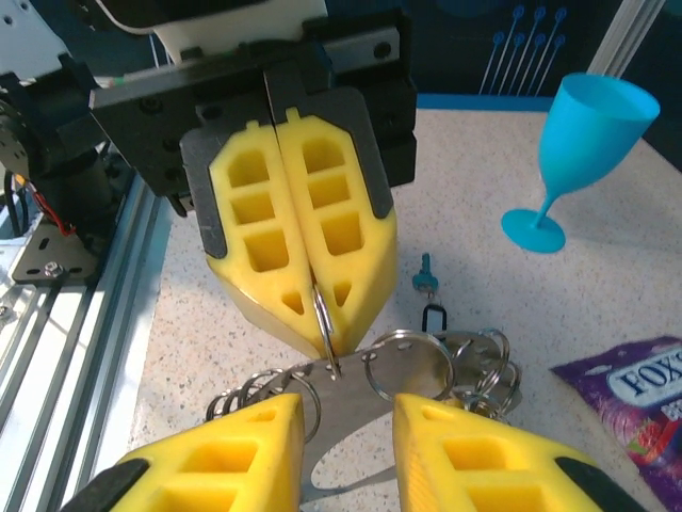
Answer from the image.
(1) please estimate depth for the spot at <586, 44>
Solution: Roughly 70.6 cm.
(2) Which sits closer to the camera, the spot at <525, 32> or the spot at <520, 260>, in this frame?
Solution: The spot at <520, 260>.
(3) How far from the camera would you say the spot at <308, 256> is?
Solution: Roughly 11.0 cm.
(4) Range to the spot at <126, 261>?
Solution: Roughly 40.8 cm.
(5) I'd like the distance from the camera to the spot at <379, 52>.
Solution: Roughly 14.2 cm.
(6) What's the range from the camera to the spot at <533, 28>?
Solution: Roughly 67.3 cm.
